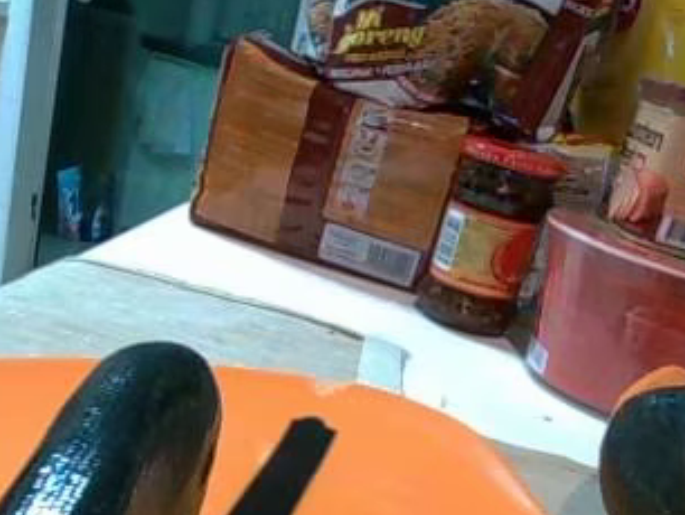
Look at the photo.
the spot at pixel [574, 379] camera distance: 46.9 cm.
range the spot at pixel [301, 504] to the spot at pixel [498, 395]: 19.8 cm.
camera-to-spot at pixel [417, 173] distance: 58.5 cm.
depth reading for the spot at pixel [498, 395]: 46.1 cm.
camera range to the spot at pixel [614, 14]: 57.2 cm.
